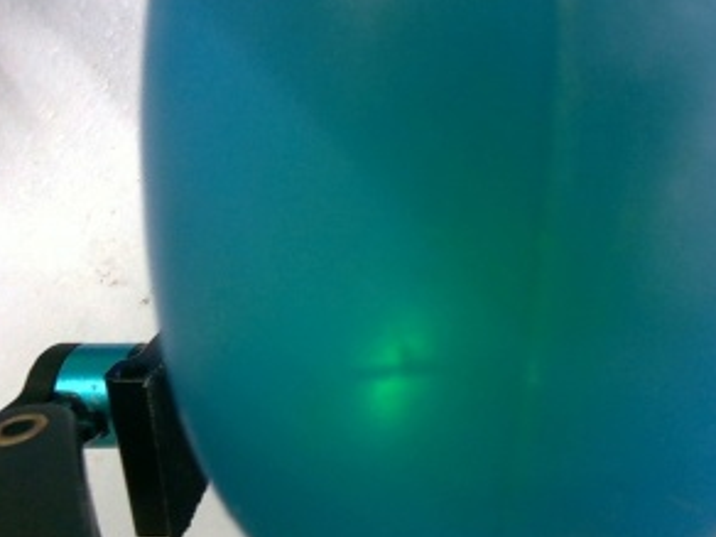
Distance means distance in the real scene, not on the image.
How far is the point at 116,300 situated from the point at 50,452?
0.155m

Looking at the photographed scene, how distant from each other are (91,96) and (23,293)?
0.092 m

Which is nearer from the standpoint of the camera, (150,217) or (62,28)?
(150,217)

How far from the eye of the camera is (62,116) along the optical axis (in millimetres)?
236

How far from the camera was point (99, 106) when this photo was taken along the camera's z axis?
23.8 cm

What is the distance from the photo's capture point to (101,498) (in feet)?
0.580

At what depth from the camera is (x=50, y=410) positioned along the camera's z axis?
0.217 feet

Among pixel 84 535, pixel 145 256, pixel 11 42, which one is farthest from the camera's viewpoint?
pixel 11 42

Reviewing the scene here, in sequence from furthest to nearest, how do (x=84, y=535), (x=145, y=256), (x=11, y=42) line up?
(x=11, y=42)
(x=145, y=256)
(x=84, y=535)

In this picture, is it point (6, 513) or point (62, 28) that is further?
point (62, 28)

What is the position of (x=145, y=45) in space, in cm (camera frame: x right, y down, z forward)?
(-9.8, -10.3, 24.9)

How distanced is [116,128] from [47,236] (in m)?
0.054

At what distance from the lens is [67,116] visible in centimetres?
23.6

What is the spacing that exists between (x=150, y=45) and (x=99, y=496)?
0.187 metres

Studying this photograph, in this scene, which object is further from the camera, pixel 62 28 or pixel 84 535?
pixel 62 28

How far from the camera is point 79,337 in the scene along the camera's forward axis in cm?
19.8

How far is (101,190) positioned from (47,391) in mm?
168

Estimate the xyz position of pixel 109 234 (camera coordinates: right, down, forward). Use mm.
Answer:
(-98, -14, 214)

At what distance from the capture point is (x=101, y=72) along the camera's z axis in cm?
24.5

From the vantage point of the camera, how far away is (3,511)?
5.1cm

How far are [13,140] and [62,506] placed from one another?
230mm

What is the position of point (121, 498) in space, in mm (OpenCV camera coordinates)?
(-77, 75, 177)

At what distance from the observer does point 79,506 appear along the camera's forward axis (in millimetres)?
51
